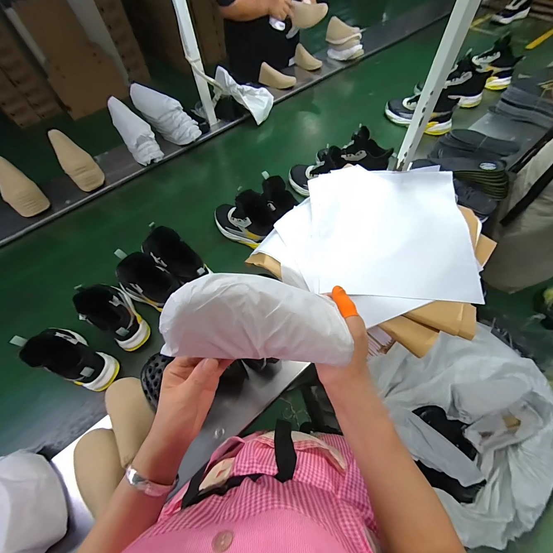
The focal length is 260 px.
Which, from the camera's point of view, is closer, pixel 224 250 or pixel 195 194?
pixel 224 250

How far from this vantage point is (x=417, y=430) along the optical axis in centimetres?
78.4

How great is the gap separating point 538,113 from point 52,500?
1.926 metres

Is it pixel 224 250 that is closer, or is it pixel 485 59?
pixel 224 250

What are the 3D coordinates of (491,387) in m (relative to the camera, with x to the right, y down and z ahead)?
(0.694, 0.358, 0.831)

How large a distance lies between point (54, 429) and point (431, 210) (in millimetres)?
1026

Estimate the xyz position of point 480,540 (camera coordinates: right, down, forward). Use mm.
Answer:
(584, 757, 736)

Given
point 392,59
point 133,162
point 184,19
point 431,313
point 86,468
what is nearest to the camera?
point 431,313

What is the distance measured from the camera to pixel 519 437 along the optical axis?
2.619ft

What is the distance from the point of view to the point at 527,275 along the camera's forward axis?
103.1 cm

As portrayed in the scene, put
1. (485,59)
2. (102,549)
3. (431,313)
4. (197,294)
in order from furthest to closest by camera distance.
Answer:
(485,59) → (431,313) → (102,549) → (197,294)

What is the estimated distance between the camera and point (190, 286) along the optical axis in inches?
9.15

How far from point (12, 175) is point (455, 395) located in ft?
5.244

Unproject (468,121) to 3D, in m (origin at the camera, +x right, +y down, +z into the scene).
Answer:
(0.849, -0.684, 1.134)

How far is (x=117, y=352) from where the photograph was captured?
26.72 inches

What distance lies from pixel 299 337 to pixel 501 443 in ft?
3.354

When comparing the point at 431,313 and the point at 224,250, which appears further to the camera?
the point at 224,250

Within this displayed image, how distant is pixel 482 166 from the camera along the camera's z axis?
32.68 inches

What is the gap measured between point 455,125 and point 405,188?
85.1 cm

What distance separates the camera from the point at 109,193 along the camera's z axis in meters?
1.012

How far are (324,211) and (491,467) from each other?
39.26 inches

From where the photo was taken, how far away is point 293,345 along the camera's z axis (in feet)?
0.845

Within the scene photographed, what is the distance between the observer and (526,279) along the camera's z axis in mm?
1041
